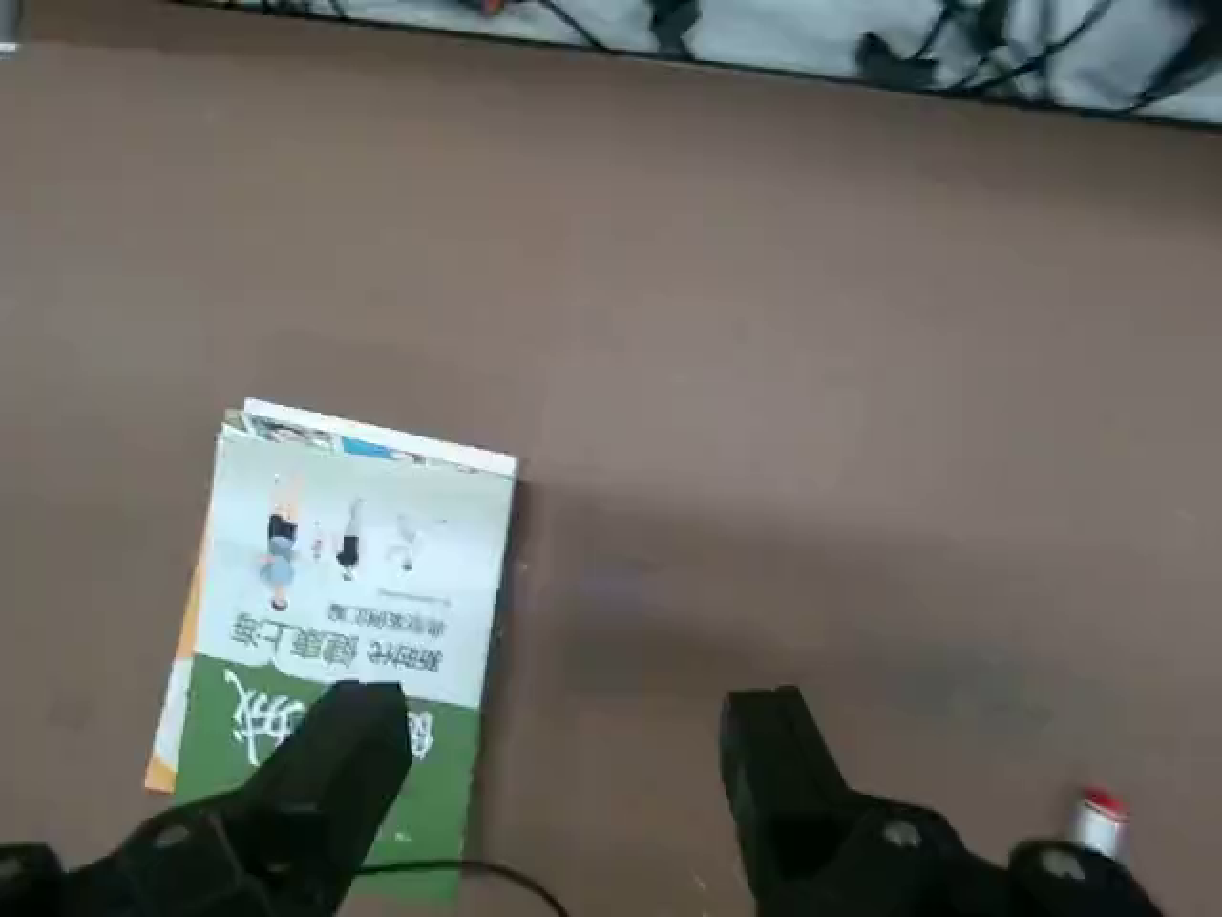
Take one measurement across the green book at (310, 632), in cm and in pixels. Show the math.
Real size ≈ 17.4 cm
Endpoints: (198, 617), (488, 656)
Size in the image = √((488 − 198)² + (656 − 617)²) = 293 px
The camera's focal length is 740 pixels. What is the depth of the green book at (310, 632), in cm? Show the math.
Depth = focal length × real size ÷ size in the image = 740 × 17.4 ÷ 293 = 43.9 cm
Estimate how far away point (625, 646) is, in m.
0.43
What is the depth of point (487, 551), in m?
0.41
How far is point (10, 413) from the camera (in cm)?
47.2
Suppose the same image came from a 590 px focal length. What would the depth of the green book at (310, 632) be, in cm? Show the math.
Depth = focal length × real size ÷ size in the image = 590 × 17.4 ÷ 293 = 35.0 cm
